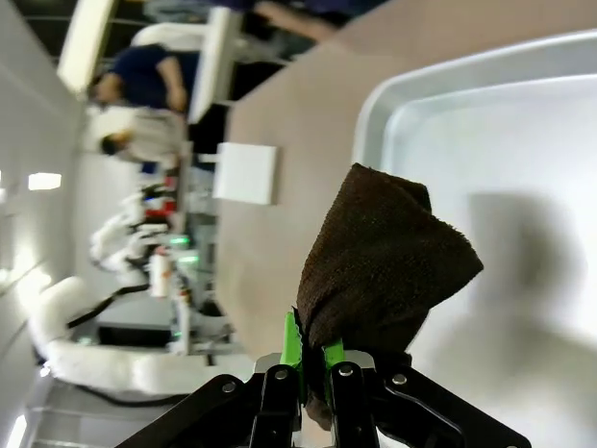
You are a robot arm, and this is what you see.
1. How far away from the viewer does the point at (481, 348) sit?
About 0.220 m.
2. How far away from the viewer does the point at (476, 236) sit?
About 0.237 m.
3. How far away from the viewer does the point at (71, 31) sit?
About 3.603 m.
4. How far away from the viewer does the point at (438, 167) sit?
About 0.278 m.
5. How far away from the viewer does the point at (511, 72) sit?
About 0.201 m.
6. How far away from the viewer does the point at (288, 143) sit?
About 0.592 m.
